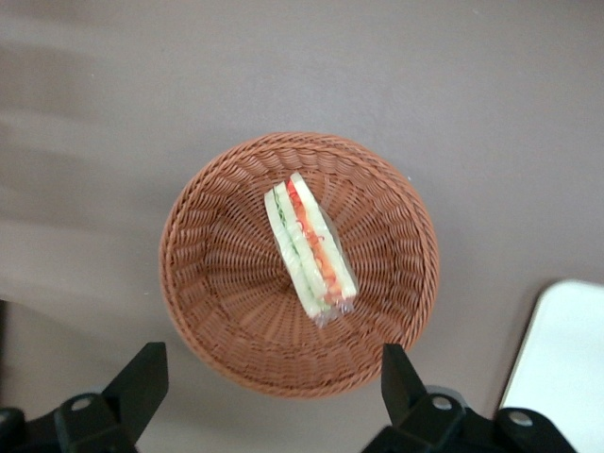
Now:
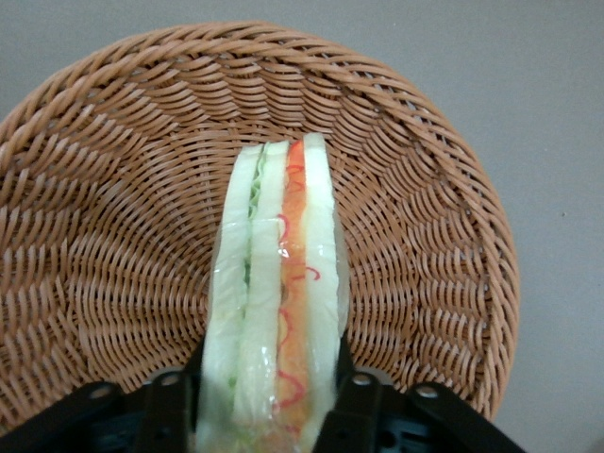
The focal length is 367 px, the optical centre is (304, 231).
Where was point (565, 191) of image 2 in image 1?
[462, 153]
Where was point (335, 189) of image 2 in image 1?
[330, 190]
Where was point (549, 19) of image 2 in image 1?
[422, 61]
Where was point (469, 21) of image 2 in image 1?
[377, 77]
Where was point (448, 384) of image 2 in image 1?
[413, 277]
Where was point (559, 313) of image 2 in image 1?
[479, 223]
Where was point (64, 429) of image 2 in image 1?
on the gripper
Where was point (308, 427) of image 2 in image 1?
[333, 297]
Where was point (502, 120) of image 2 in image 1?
[412, 125]
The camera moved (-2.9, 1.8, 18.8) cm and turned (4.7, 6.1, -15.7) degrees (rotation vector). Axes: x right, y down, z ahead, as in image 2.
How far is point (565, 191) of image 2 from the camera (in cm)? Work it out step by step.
In image 1: (462, 153)
Lens distortion: small
With the camera's turn undone = (462, 153) rotated by (-4.7, -6.1, 15.7) degrees = (427, 224)
Shift in x = 427 - 565 = -138 px
Pixels from centre = 427 - 304 = 123 px
Depth = (focal length * move right - pixels from centre * move ahead) / shift = (367 * (-2.9) - 123 * 18.8) / (-138) = (-1064.3 - 2312.4) / (-138) = -3376.7 / (-138) = 24.5 cm
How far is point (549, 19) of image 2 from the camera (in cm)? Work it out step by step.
In image 1: (422, 61)
Lens distortion: small
With the camera's turn undone = (422, 61) rotated by (-4.7, -6.1, 15.7) degrees = (412, 131)
Shift in x = 412 - 549 = -137 px
Pixels from centre = 412 - 304 = 108 px
Depth = (focal length * move right - pixels from centre * move ahead) / shift = (367 * (-2.9) - 108 * 18.8) / (-137) = (-1064.3 - 2030.4) / (-137) = -3094.7 / (-137) = 22.6 cm
